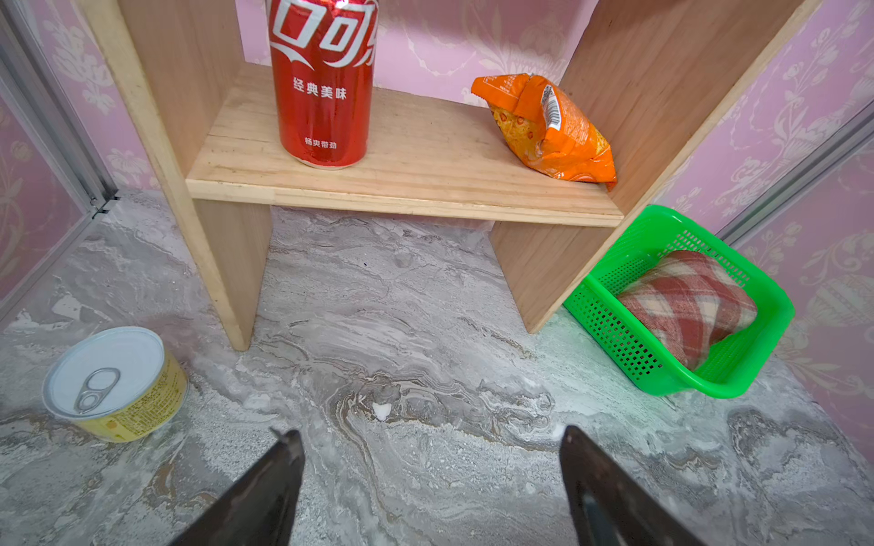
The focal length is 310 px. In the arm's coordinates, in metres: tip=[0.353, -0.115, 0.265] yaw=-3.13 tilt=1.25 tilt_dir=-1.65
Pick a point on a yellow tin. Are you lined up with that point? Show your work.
Yellow tin: at (114, 384)
Where the gripper would land if lowered straight down: (358, 535)
Error right in the picture ≈ -0.215 m
Error up in the picture ≈ 0.078 m
Picture right, in the arm's axes = (cos(yaw), sin(yaw)) = (cos(-3.13), sin(-3.13)) = (-1.000, -0.012)
Picture up, in the arm's axes = (-sin(yaw), cos(yaw)) = (0.012, -1.000)
Move = error right · picture right + error up · picture up = -0.215 · (-1.000, -0.012) + 0.078 · (0.012, -1.000) = (0.216, -0.075) m
Goal = tip + move = (0.353, -0.115) + (0.216, -0.075) = (0.569, -0.190) m
Length of the move = √(0.216² + (-0.075)²) = 0.229 m
Lined up (within 0.02 m)? 0.229 ≥ 0.02, so no
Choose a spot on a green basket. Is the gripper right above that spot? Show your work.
Green basket: at (609, 330)
Where the gripper would land if lowered straight down: (358, 535)
Error right in the picture ≈ 0.321 m
Error up in the picture ≈ 0.222 m
Picture right, in the arm's axes = (cos(yaw), sin(yaw)) = (cos(-3.13), sin(-3.13)) = (-1.000, -0.012)
Picture up, in the arm's axes = (-sin(yaw), cos(yaw)) = (0.012, -1.000)
Move = error right · picture right + error up · picture up = 0.321 · (-1.000, -0.012) + 0.222 · (0.012, -1.000) = (-0.318, -0.226) m
Goal = tip + move = (0.353, -0.115) + (-0.318, -0.226) = (0.035, -0.341) m
Length of the move = √((-0.318)² + (-0.226)²) = 0.390 m
Lined up (within 0.02 m)? 0.390 ≥ 0.02, so no
